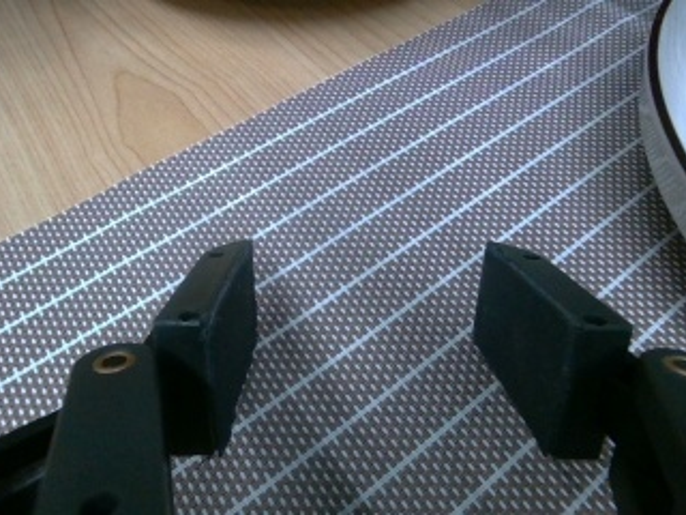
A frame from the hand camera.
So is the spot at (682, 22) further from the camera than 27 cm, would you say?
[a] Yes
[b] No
[b]
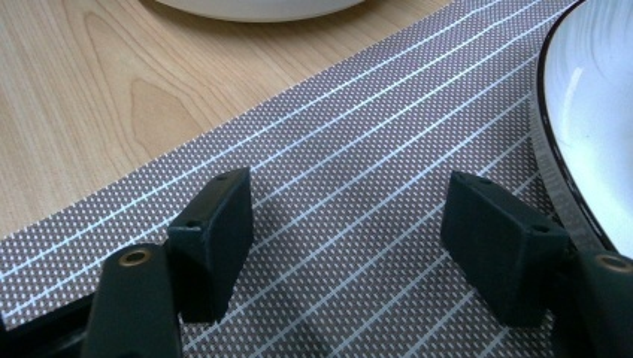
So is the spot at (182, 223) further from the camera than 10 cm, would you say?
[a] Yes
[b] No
[b]
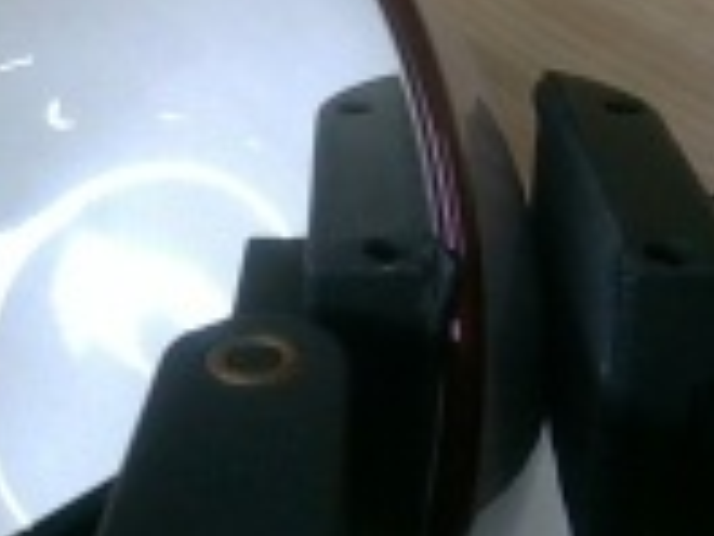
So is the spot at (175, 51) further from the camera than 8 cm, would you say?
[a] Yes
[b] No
[a]
